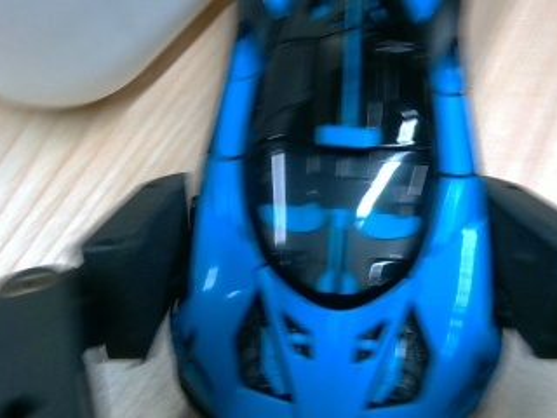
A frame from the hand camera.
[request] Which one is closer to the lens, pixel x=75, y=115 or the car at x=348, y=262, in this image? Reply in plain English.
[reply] Comparing pixel x=75, y=115 with the car at x=348, y=262, the nearer to the camera is the car at x=348, y=262.
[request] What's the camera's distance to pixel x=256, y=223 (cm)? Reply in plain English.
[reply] Along the camera's viewing axis, pixel x=256, y=223 is 7.9 cm out.
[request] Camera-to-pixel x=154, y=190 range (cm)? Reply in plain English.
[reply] Seen from the camera, pixel x=154, y=190 lies at a depth of 8.6 cm.
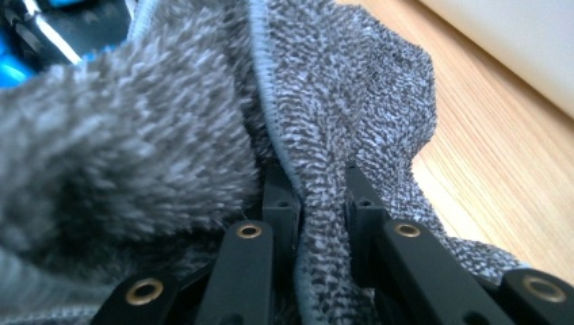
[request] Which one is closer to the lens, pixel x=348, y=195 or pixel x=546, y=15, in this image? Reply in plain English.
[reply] Comparing pixel x=348, y=195 with pixel x=546, y=15, the nearer to the camera is pixel x=348, y=195.
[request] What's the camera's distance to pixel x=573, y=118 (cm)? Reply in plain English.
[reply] Along the camera's viewing axis, pixel x=573, y=118 is 17.7 cm out.
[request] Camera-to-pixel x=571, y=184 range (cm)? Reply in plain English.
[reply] Seen from the camera, pixel x=571, y=184 lies at a depth of 15.7 cm.
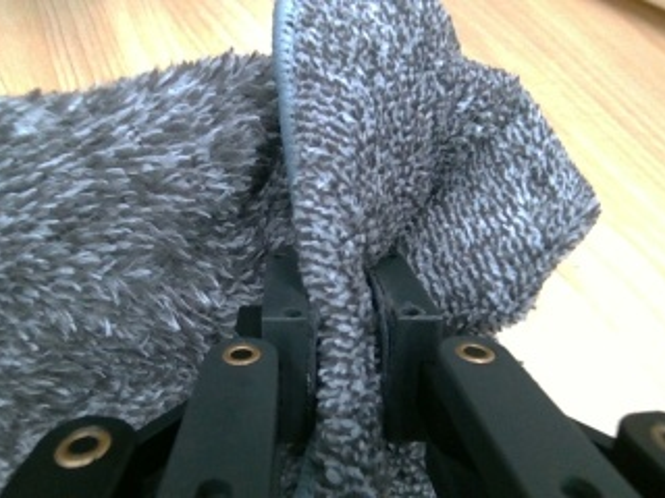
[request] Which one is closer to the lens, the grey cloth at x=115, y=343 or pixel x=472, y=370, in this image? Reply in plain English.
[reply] Comparing the grey cloth at x=115, y=343 with pixel x=472, y=370, the nearer to the camera is pixel x=472, y=370.
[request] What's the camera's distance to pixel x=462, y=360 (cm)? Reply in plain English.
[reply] Along the camera's viewing axis, pixel x=462, y=360 is 6.9 cm out.
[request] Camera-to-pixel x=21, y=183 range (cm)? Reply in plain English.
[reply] Seen from the camera, pixel x=21, y=183 lies at a depth of 8.9 cm.
